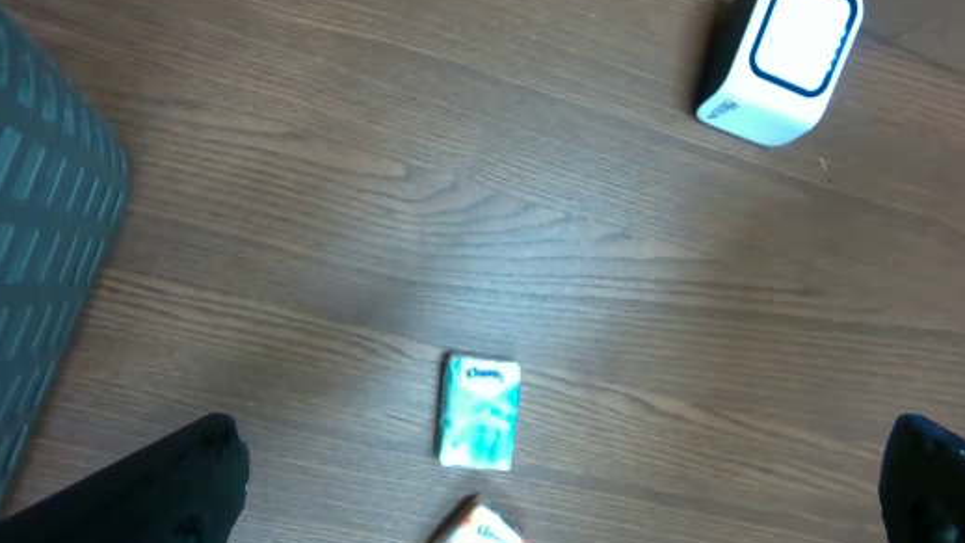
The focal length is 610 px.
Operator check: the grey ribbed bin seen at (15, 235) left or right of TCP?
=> Left.
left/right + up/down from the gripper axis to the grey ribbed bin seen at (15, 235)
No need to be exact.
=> Left 22 centimetres and down 4 centimetres.
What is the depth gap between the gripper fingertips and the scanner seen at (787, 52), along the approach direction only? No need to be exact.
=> Approximately 41 centimetres.
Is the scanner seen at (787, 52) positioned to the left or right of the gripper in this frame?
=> Right.
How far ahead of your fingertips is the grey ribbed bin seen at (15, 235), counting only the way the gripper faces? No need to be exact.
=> Approximately 15 centimetres.
